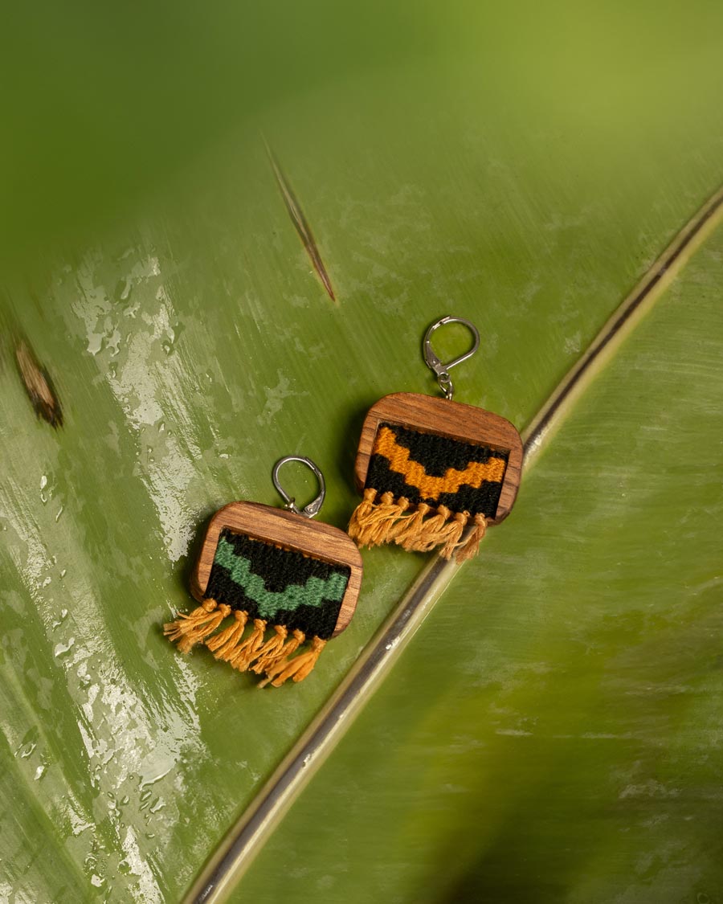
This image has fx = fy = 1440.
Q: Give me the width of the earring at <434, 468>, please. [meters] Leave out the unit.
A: 0.034
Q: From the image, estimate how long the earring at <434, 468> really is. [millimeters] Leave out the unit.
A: 49
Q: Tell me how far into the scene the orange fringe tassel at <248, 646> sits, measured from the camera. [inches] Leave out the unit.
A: 11.5
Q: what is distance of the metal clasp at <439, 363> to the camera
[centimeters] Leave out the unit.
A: 31.2
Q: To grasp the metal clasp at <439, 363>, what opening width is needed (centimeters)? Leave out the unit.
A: 1.1
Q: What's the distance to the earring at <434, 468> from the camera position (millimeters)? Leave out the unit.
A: 302
